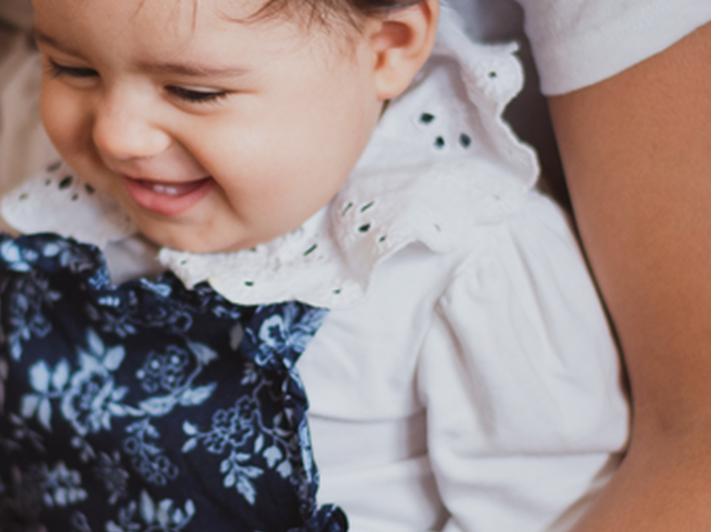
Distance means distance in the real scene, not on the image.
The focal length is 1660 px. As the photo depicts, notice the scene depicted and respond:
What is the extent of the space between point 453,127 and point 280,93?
0.12 m

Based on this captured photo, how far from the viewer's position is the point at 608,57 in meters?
0.75

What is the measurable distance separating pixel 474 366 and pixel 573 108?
0.13 meters

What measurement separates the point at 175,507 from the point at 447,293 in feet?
0.56

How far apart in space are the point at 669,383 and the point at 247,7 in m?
0.26

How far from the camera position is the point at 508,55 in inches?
31.1

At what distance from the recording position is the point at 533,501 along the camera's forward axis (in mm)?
798

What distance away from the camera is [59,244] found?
0.81 metres

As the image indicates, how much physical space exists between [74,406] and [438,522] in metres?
0.19

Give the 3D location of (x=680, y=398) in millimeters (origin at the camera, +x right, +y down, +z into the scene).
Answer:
(145, 59, 774)

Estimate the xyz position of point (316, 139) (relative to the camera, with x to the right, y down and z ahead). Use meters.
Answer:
(-0.02, -0.06, 0.74)

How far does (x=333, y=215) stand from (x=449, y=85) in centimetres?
9

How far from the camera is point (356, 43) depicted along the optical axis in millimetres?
741

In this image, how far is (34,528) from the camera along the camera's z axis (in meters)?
0.90

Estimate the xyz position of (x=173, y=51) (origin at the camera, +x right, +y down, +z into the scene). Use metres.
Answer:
(-0.08, -0.09, 0.70)

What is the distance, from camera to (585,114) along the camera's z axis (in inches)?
30.3

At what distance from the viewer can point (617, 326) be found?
798 mm

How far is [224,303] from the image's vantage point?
783mm
